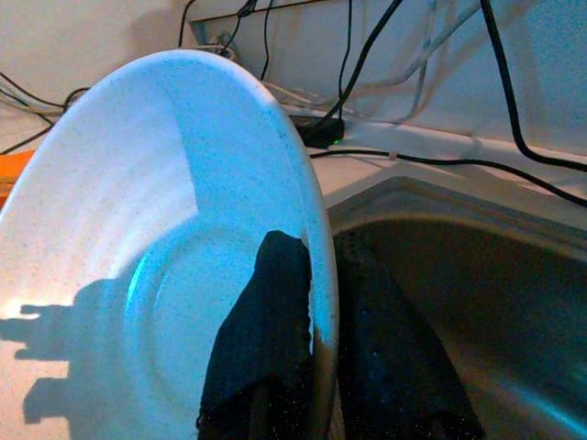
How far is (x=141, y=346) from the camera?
6.23 inches

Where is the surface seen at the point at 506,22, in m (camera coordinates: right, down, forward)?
(0.199, -0.182, 0.342)

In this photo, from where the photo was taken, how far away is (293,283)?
72 mm

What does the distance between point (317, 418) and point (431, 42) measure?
1.415 feet

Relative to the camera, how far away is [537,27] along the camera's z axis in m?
0.327

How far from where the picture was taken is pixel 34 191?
6.18 inches

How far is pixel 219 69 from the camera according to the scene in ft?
0.323

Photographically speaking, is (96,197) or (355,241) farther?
(96,197)

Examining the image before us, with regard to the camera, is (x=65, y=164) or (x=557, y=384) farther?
(x=557, y=384)

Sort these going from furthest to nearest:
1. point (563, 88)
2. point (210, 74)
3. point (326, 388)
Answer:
1. point (563, 88)
2. point (210, 74)
3. point (326, 388)

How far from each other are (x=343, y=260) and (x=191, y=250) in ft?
0.313

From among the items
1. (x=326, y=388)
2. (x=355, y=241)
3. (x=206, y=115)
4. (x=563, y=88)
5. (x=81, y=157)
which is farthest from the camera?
(x=563, y=88)

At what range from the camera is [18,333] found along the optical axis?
0.516ft

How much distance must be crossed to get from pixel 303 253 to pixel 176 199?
0.314 ft

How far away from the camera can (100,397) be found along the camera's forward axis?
15.1 centimetres

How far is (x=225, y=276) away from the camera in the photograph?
0.468ft

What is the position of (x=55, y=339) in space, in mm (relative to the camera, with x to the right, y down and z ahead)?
(-106, 55, 160)

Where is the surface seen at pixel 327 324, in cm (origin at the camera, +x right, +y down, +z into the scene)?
(0.6, 1.9, 6.5)

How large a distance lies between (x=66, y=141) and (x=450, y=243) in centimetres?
33.8

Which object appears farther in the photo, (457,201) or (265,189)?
(457,201)

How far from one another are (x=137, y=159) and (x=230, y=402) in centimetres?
12.6

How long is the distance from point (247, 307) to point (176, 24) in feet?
3.051

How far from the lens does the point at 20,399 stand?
14.6 cm
